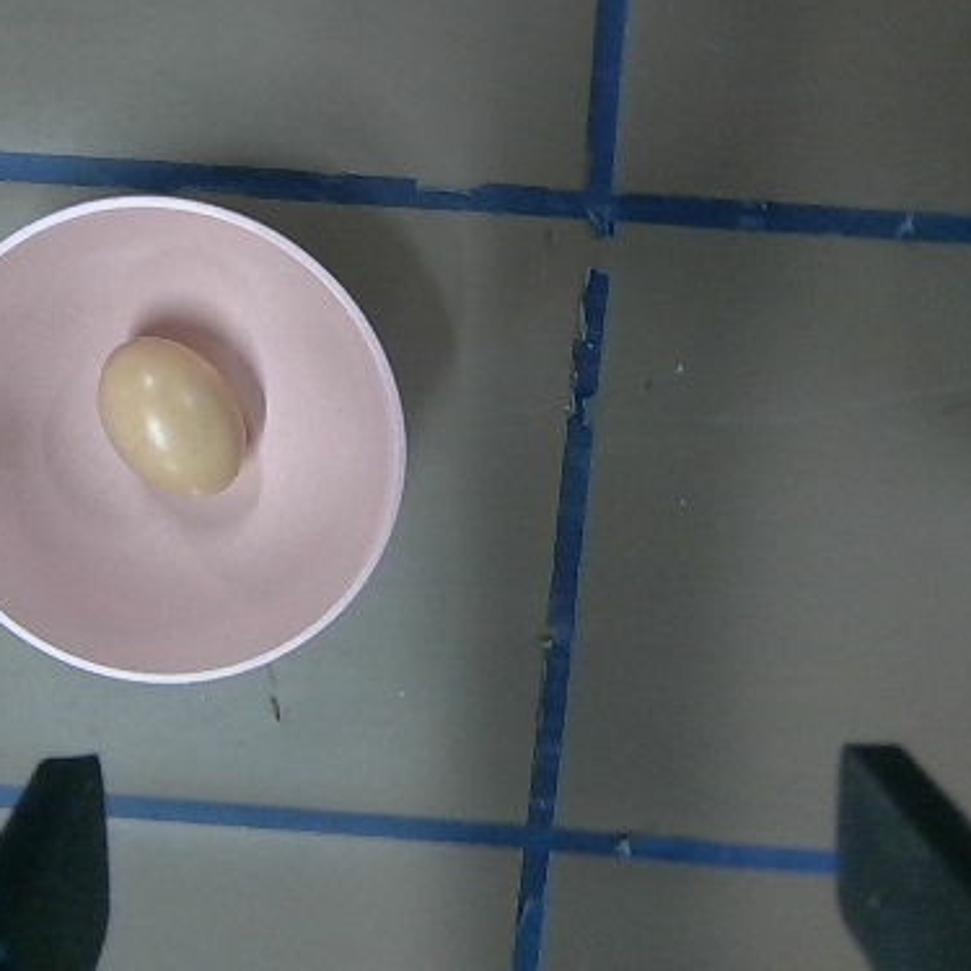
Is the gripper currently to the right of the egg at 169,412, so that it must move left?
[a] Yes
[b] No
[a] Yes
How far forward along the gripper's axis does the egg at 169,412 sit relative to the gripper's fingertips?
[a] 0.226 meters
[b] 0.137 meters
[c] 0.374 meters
[a] 0.226 meters
